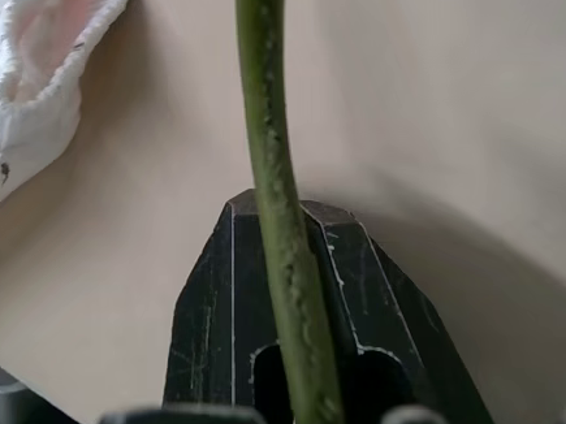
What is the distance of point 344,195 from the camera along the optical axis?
0.341 ft

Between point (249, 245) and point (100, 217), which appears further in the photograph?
point (100, 217)

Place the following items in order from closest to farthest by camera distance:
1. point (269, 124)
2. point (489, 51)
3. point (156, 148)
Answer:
point (269, 124)
point (489, 51)
point (156, 148)

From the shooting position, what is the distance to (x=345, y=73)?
0.337 ft

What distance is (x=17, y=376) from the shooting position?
0.574 feet

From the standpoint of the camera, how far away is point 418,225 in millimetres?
96

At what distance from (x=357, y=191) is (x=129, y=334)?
76mm

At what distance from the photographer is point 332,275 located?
67mm

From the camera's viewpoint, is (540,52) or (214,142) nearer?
(540,52)

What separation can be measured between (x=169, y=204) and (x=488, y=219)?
0.071 meters

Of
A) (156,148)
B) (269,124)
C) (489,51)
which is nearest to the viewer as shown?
(269,124)

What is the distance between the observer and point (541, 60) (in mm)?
85

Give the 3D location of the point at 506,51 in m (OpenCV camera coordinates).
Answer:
(0.037, -0.027, 0.087)

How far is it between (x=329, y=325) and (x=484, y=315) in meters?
0.040

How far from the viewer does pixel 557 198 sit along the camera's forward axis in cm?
8.5

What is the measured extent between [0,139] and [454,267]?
0.098m

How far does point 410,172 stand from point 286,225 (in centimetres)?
4.1

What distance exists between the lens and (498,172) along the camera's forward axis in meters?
0.089

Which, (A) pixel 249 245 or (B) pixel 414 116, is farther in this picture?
(B) pixel 414 116

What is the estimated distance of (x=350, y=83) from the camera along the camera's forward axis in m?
0.102

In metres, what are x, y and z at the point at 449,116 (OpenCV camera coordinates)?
(0.030, -0.017, 0.093)

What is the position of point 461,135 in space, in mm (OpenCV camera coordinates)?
(31, -13, 92)

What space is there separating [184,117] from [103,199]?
38mm
